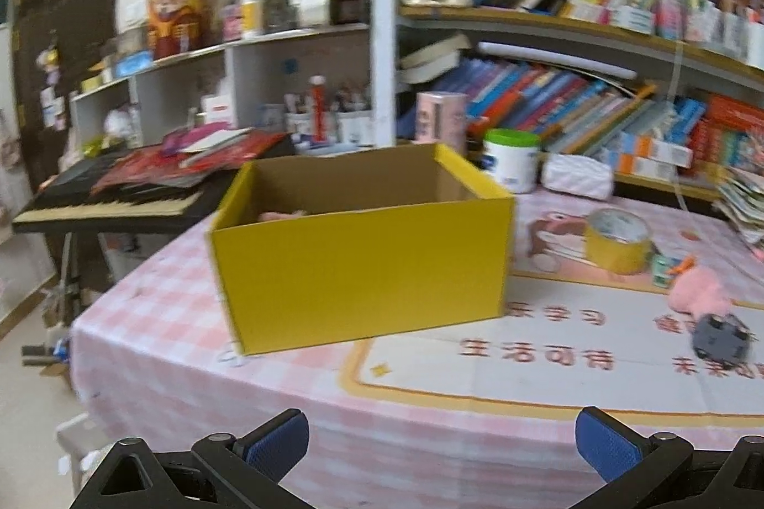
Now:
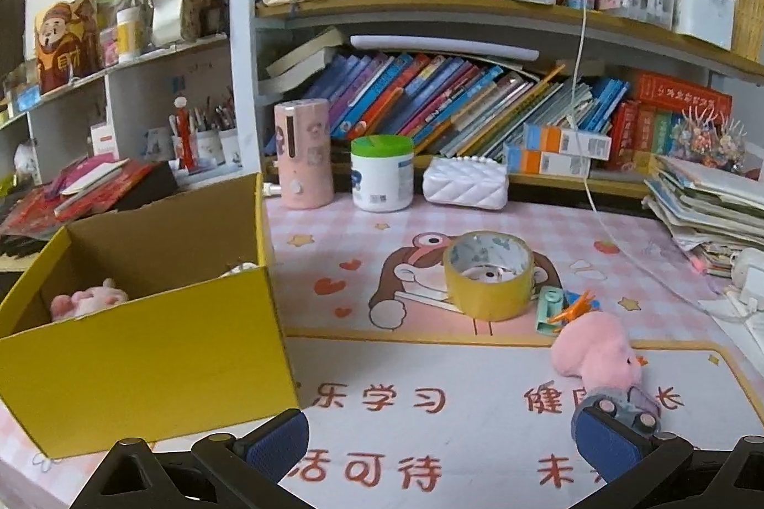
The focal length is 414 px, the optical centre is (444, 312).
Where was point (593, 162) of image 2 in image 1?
[675, 168]
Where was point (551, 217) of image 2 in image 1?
[645, 210]
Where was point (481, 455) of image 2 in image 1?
[636, 352]
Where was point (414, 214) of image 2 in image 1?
[537, 197]
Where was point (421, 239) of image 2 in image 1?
[550, 215]
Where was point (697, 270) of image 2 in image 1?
[759, 259]
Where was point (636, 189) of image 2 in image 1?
[710, 194]
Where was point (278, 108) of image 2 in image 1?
[422, 96]
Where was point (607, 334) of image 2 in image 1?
[709, 281]
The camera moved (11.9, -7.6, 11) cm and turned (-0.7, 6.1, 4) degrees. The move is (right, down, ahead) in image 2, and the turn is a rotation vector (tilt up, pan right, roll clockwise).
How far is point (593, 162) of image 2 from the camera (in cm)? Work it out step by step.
Same point in image 1: (675, 168)
Lens distortion: too large to triangulate
Depth by eye ≈ 69.8 cm
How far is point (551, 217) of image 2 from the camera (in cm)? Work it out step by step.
Same point in image 1: (645, 210)
Lens distortion: too large to triangulate
Depth by eye ≈ 61.6 cm
